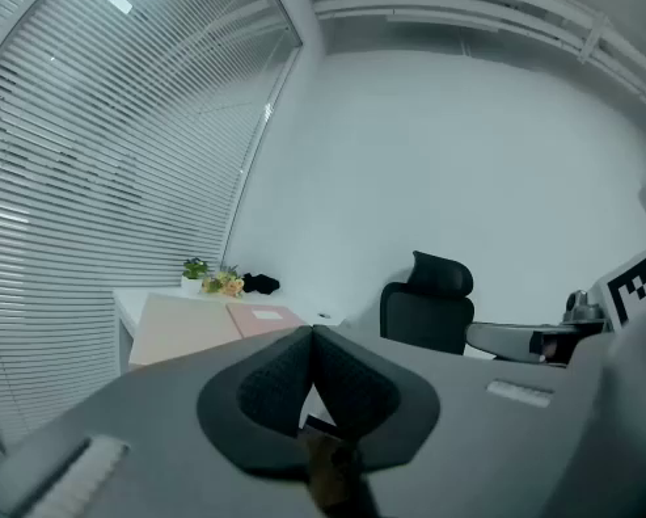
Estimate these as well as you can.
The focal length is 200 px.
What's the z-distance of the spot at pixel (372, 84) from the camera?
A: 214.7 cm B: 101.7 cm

B

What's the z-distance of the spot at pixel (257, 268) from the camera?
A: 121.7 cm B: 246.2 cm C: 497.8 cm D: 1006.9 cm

A

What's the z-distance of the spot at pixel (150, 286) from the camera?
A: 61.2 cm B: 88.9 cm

A

